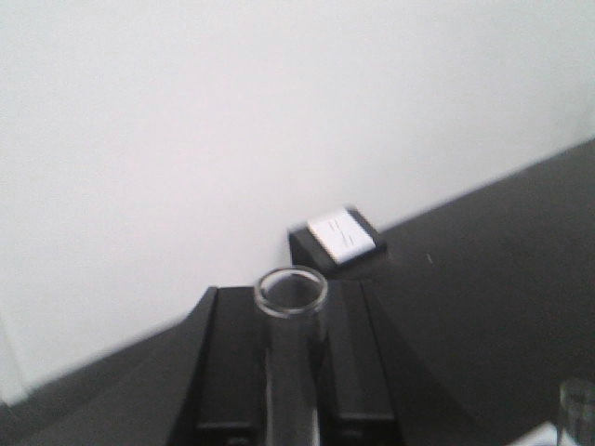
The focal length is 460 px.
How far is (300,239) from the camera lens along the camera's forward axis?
76.1 cm

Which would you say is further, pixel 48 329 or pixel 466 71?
pixel 466 71

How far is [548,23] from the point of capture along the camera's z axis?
3.598 feet

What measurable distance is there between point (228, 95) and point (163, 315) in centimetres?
34.0

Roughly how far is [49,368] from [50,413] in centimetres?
8.2

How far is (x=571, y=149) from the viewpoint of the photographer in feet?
4.16

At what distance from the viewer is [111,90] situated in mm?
585

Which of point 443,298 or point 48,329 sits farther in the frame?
point 443,298

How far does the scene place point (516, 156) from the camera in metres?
1.13

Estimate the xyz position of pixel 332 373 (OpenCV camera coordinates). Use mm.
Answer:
(8, 32, 87)

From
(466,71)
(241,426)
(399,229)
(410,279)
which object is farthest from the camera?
(466,71)

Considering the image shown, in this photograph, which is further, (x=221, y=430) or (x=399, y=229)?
(x=399, y=229)

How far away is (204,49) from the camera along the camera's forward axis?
2.109 ft

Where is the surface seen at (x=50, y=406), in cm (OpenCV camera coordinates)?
(-28.1, 23.8, 54.5)

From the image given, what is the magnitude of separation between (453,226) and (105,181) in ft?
2.04

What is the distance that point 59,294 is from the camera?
595 mm

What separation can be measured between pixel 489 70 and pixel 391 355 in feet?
3.46

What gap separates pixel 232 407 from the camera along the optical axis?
0.08 metres

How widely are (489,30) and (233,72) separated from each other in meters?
0.61

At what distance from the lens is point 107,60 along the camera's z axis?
22.69 inches

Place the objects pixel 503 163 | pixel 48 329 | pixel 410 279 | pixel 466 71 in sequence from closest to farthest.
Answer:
pixel 48 329 < pixel 410 279 < pixel 466 71 < pixel 503 163

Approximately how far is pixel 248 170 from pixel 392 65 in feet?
1.14

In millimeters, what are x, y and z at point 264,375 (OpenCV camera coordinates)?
(-5, 35, 93)
